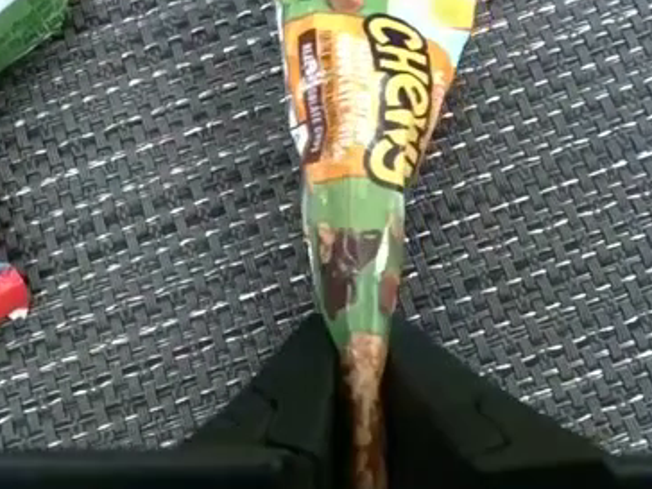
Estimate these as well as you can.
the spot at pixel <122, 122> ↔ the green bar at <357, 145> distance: 48 mm
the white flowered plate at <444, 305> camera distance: Not in this picture
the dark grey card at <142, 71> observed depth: No dark grey card in this image
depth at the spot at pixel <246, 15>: 114 mm
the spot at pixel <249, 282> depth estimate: 108 mm
